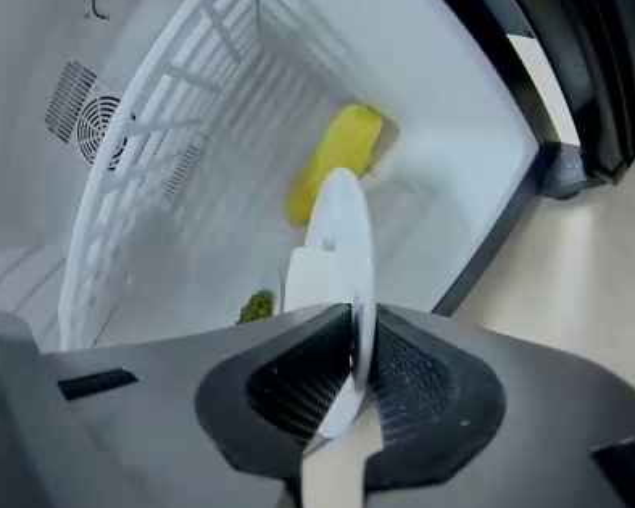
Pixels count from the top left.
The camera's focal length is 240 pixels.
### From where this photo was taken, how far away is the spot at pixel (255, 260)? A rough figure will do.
That's 32 centimeters.

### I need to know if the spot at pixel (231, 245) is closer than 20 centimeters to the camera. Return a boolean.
false

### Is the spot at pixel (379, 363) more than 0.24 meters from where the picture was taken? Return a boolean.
false

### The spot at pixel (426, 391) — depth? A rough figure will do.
It's 7 centimeters away.

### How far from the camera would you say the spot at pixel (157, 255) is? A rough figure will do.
Looks like 30 centimeters.

